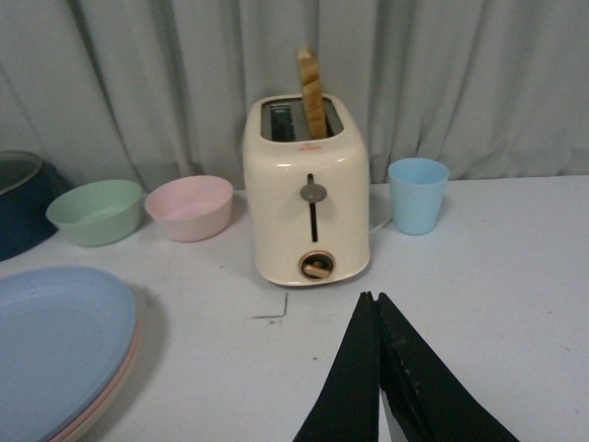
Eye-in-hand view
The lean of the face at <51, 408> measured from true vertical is 89 degrees.
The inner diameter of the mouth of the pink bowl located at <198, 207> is 11 cm.
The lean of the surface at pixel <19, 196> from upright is 5 degrees.
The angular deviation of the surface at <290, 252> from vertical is 5 degrees.
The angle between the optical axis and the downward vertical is 57 degrees.
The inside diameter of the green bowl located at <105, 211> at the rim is 11 cm.
